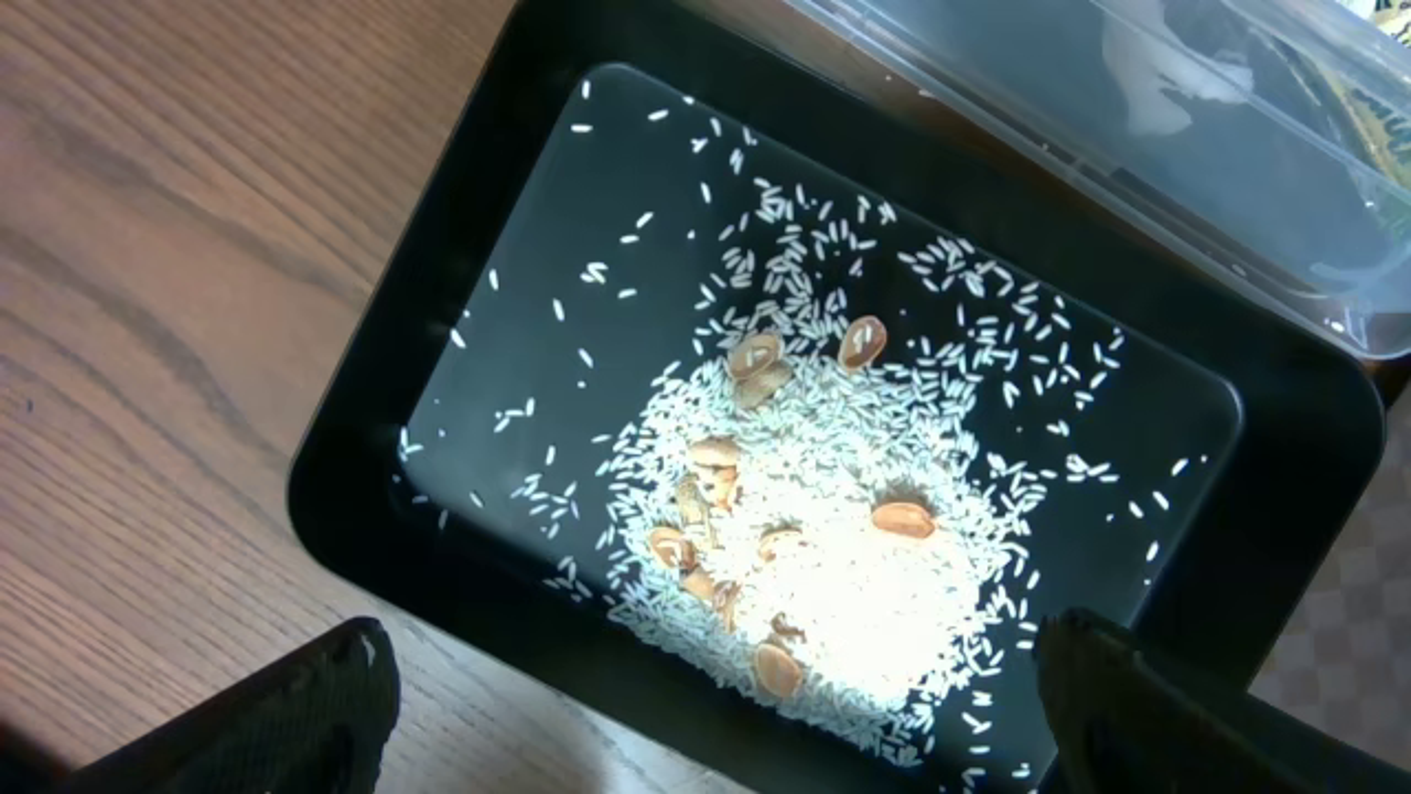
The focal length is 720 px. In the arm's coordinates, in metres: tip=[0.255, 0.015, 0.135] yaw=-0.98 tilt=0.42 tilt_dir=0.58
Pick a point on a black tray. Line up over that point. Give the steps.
Black tray: at (1251, 532)
Going straight down, the gripper lands at: (704, 486)
Gap right in the image ≈ 0.170 m
Gap up in the image ≈ -0.010 m
Image right, in the arm's axes = (cos(yaw), sin(yaw)) = (cos(-0.98), sin(-0.98)) = (0.557, -0.830)
Image up, in the arm's axes = (-sin(yaw), cos(yaw)) = (0.830, 0.557)
Move = gap right × image right + gap up × image up = 0.170 × (0.557, -0.830) + (-0.010) × (0.830, 0.557) = (0.086, -0.147) m
Goal = tip + move = (0.255, 0.015) + (0.086, -0.147) = (0.341, -0.132) m
Distance to move = √(0.086² + (-0.147)²) = 0.170 m
Lined up before moving (within 0.02 m)? 0.170 ≥ 0.02, so no
